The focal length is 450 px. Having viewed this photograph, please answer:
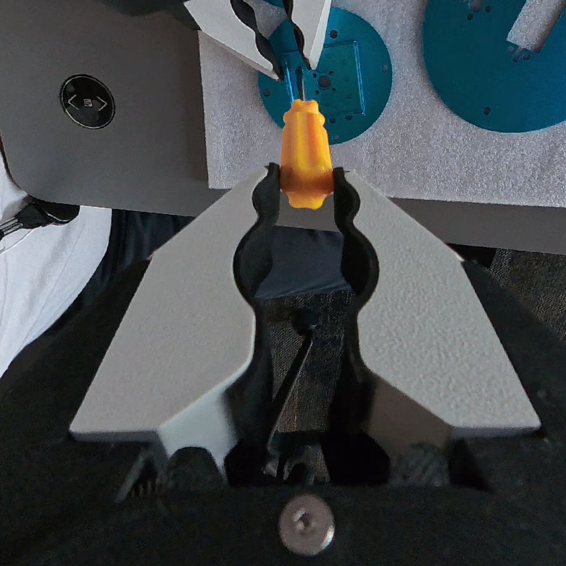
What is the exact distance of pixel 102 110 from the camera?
0.940 ft

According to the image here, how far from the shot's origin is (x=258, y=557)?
54 millimetres

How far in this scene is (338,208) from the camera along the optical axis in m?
0.13

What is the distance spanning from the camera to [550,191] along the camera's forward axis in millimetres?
279

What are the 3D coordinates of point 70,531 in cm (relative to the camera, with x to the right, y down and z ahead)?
(-2.3, 2.6, 5.8)

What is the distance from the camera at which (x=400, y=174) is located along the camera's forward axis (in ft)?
0.94

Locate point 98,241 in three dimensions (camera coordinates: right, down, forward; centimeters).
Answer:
(-16.8, -4.7, 43.4)

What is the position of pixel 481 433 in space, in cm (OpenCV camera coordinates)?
(2.8, 2.0, 6.6)

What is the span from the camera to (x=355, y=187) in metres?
0.12

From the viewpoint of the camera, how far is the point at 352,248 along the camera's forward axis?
0.10 meters

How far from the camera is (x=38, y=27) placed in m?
0.26

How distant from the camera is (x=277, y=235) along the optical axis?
50.2 cm
